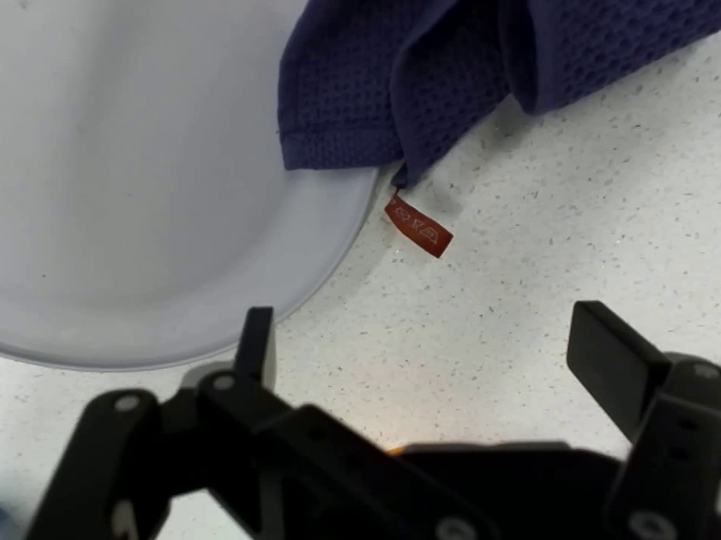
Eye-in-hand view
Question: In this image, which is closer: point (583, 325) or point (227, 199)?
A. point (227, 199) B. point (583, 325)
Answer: B. point (583, 325)

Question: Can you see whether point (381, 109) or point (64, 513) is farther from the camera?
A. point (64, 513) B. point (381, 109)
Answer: B. point (381, 109)

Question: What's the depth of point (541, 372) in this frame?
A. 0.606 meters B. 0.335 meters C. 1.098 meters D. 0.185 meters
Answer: B. 0.335 meters

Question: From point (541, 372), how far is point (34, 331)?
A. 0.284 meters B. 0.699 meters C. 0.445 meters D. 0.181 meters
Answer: A. 0.284 meters

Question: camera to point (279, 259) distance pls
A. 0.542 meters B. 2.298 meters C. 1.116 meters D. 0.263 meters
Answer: D. 0.263 meters

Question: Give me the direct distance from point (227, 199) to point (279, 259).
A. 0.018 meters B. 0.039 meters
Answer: B. 0.039 meters

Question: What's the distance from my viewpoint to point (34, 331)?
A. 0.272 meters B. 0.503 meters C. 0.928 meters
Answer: A. 0.272 meters

